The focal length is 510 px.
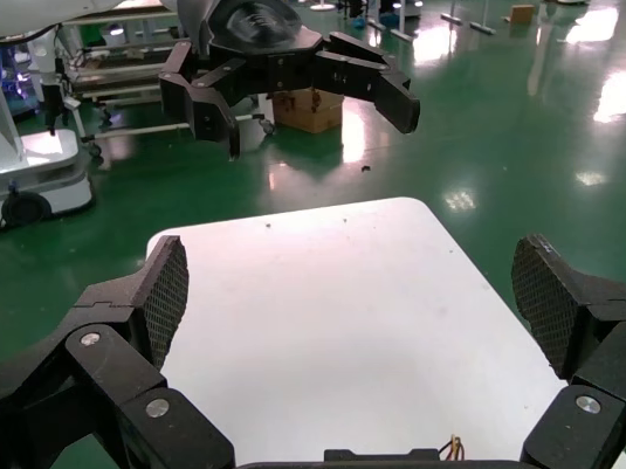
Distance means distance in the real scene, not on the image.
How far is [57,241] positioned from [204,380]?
181.0cm

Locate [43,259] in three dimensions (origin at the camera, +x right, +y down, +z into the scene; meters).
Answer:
(-1.114, 0.101, 2.110)

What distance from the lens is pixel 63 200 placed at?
7.737 feet

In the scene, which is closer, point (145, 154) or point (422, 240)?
point (422, 240)

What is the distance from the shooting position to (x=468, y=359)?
2.312 ft

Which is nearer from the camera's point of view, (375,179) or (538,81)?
(375,179)

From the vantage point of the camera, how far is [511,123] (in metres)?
3.045

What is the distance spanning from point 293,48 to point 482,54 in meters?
4.374

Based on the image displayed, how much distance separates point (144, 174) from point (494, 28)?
3.798 m

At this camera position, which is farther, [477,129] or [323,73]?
[477,129]

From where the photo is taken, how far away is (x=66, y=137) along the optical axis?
238.7cm

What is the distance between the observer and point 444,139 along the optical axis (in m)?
2.896

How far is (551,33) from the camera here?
4.676 metres

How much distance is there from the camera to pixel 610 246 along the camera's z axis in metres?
2.065

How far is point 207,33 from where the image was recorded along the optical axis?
310 millimetres

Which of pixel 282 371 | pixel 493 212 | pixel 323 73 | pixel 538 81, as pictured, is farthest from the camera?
pixel 538 81

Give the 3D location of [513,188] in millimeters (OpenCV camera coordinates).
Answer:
(963, -221, 2443)

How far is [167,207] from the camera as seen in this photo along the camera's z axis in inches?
94.85

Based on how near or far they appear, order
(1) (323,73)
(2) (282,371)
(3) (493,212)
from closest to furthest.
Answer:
(1) (323,73) < (2) (282,371) < (3) (493,212)

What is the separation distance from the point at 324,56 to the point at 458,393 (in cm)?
50.0

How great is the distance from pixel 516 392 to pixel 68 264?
6.218 ft

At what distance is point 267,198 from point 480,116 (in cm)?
154.8

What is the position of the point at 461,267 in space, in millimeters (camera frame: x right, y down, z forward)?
(253, 55, 870)
